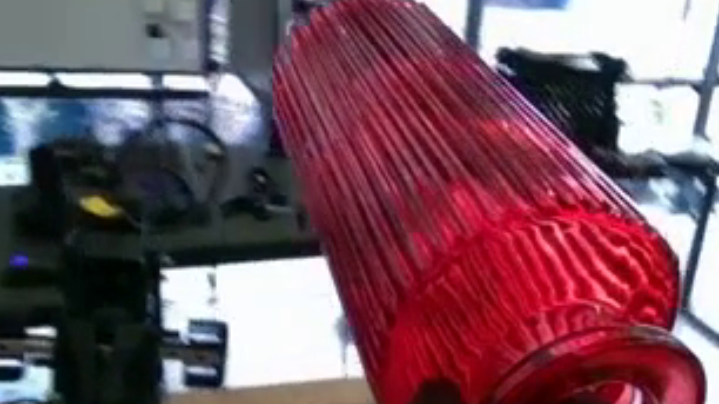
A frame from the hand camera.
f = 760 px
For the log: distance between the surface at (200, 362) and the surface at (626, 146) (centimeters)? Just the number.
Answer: 249
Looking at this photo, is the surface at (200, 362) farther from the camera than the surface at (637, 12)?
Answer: no
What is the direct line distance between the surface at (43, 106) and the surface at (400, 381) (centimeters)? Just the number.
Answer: 360
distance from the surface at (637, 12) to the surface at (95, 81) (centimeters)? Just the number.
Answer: 285
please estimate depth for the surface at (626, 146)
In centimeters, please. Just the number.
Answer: 281
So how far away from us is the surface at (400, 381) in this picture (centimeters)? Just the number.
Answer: 11
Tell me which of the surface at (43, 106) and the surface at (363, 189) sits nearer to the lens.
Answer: surface at (363, 189)
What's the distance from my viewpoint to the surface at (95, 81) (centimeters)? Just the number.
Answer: 339
